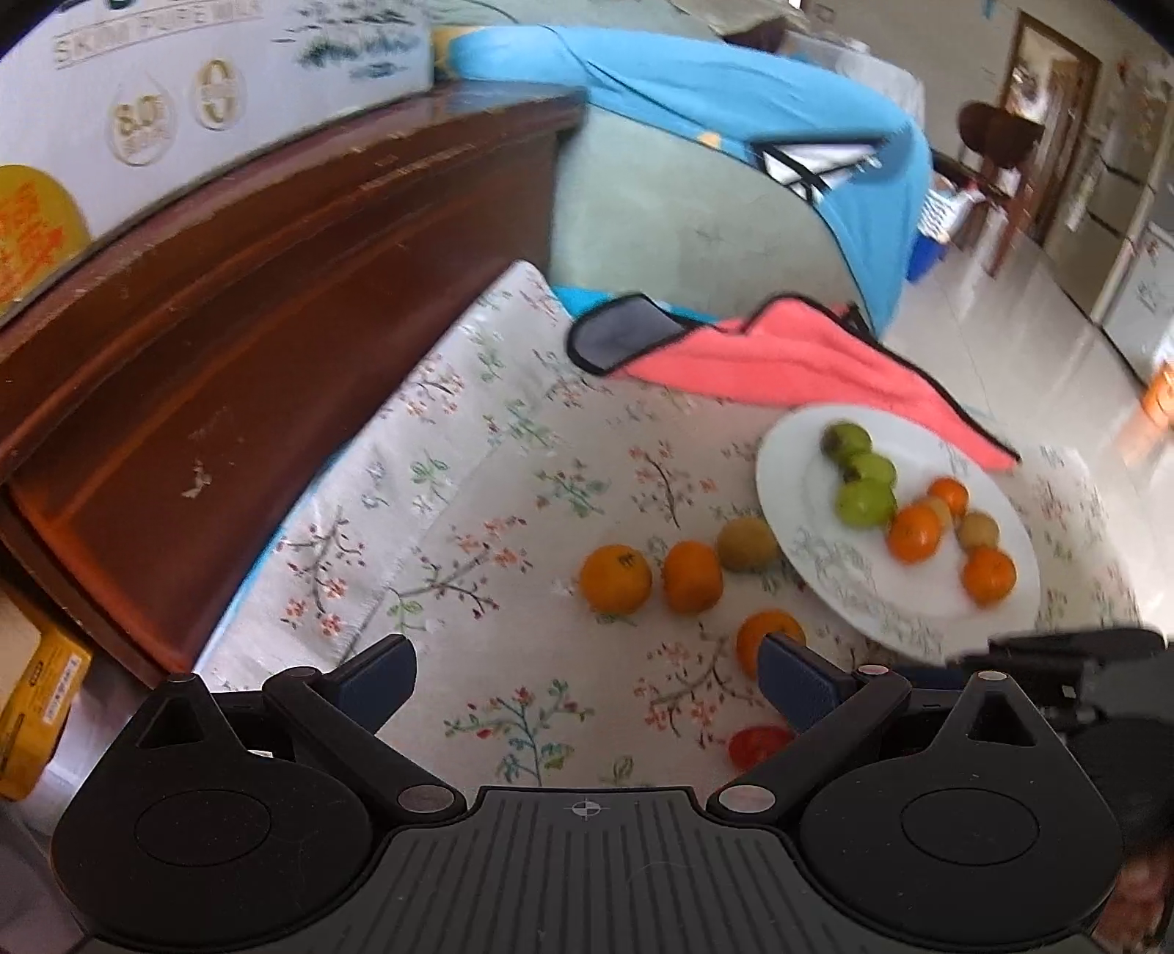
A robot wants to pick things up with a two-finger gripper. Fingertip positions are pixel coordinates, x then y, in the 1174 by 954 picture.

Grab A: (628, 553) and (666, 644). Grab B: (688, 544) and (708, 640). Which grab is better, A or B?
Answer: B

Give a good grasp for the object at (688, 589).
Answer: [[654, 548], [724, 635]]

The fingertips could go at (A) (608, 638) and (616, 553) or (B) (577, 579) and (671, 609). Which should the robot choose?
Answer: A

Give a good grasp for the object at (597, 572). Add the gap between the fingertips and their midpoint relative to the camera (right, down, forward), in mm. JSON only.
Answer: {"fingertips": [[616, 658], [623, 539]], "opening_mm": 64, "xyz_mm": [14, 39, 245]}

